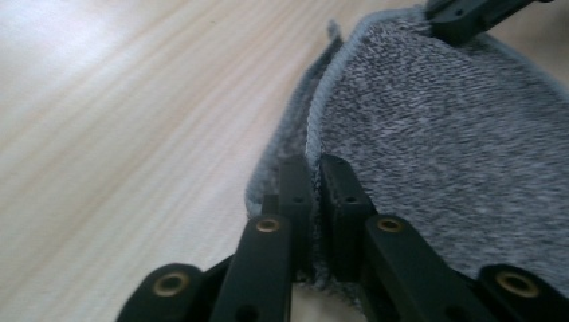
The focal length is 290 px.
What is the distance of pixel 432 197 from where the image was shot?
10.7 cm

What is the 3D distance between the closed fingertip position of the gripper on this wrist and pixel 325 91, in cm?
3.6

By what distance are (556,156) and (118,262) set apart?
0.18 metres

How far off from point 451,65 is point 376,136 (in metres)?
0.07

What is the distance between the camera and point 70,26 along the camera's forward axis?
0.503ft

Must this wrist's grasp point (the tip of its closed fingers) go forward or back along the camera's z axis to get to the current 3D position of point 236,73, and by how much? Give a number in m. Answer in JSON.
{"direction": "forward", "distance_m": 0.038}

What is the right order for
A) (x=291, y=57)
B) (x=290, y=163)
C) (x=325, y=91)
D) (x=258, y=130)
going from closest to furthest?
1. (x=290, y=163)
2. (x=325, y=91)
3. (x=258, y=130)
4. (x=291, y=57)

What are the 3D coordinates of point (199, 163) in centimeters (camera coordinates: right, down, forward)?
(-3.8, 0.1, 12.8)

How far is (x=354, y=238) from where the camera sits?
73 mm

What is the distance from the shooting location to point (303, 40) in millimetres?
165

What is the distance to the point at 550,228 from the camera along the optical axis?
105 mm

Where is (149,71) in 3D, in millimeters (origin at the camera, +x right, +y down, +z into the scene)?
(-68, -45, 146)

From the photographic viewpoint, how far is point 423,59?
14.6cm

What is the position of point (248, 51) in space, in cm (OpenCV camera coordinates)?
(-1.9, -6.0, 15.8)

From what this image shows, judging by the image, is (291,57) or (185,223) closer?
(185,223)

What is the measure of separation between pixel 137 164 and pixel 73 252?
0.133ft

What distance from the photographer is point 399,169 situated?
4.43 inches

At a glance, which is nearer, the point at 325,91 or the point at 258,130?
the point at 325,91

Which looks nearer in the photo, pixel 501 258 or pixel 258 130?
pixel 501 258

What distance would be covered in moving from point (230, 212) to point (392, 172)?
0.07 m

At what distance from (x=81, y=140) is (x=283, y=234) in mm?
111

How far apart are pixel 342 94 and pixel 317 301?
0.263ft

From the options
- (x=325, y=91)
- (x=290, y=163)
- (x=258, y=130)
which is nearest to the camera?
(x=290, y=163)

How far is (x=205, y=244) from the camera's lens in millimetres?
114

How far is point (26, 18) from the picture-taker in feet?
0.50

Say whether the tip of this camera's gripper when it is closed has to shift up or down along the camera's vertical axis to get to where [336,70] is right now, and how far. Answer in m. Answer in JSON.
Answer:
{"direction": "up", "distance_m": 0.046}

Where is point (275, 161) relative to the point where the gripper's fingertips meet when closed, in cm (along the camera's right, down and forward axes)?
(-1.3, -0.7, 0.6)
